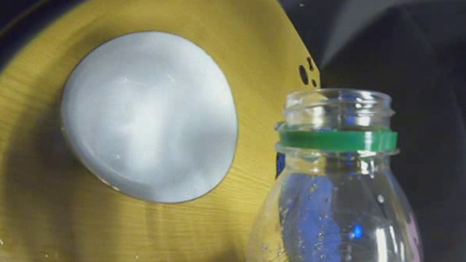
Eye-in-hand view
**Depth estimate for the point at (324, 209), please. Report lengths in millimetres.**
70 millimetres.

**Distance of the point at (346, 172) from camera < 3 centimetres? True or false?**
False.

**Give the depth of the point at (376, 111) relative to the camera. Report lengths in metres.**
0.072 metres.

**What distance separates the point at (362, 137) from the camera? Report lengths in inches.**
2.7 inches.

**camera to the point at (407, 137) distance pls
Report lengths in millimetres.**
442 millimetres.

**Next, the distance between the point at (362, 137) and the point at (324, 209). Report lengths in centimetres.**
2.7 centimetres.

